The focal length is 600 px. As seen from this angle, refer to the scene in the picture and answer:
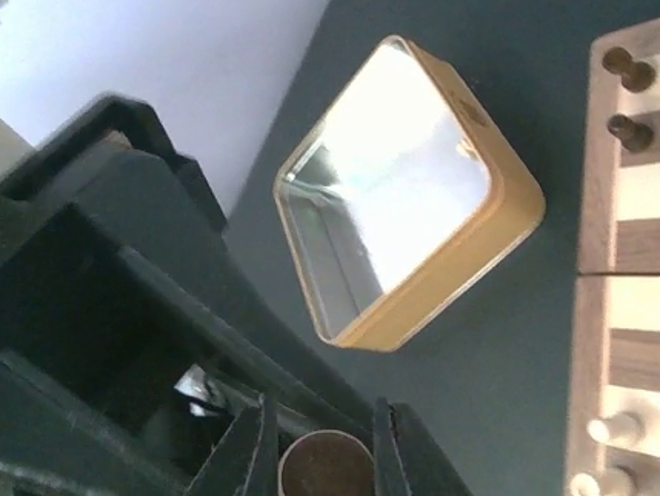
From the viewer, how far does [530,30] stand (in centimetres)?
43.2

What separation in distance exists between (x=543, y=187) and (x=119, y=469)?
0.36 meters

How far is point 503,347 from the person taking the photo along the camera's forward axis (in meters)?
0.40

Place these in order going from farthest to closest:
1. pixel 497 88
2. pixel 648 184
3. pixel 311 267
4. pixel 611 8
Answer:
pixel 311 267
pixel 497 88
pixel 611 8
pixel 648 184

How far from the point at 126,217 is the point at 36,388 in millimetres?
37

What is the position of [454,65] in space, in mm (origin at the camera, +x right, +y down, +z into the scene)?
(100, -148, 485)

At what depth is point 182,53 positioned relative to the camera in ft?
2.23

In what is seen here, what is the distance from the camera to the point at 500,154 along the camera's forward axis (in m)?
0.40

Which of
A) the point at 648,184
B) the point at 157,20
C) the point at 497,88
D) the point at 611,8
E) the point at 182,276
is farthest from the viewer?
the point at 157,20

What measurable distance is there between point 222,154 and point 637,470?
59.3cm

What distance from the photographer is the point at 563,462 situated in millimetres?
349

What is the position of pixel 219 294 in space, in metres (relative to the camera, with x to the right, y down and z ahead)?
(-0.021, 0.009, 0.114)

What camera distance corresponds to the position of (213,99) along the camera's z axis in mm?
724

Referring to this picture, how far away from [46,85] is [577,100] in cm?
52.7

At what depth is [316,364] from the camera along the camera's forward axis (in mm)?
109

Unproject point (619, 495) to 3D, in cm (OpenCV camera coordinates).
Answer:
(13.9, 11.8, 29.7)

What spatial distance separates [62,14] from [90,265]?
574 mm

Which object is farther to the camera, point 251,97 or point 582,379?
point 251,97

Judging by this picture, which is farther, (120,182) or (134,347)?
(134,347)

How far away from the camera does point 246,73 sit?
0.73 m

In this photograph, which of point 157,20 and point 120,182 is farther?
point 157,20

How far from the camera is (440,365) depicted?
435 mm

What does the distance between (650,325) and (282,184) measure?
1.159ft
